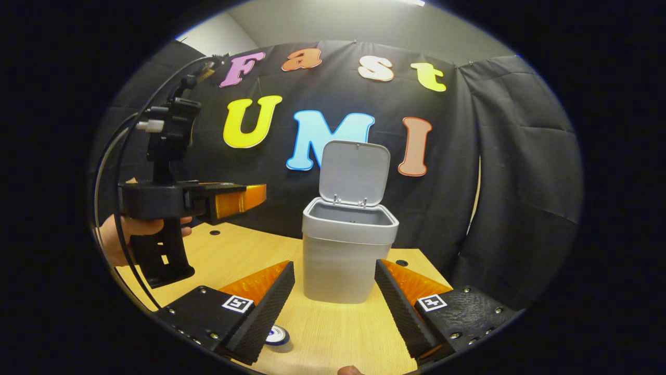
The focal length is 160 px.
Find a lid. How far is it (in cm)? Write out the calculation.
Pixel: (355, 160)
Edge pixels: (321, 169), (386, 177)
Size in pixels = √((386 − 321)² + (177 − 169)²) = 65 px
True size ≈ 18.9 cm
Depth = focal length × true size / size in pixels = 160 × 18.9 / 65 = 46.5 cm
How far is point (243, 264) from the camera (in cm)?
41.9
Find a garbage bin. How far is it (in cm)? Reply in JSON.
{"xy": [364, 217], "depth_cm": 48.8}
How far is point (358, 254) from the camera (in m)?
0.309
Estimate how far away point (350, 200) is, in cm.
48.5
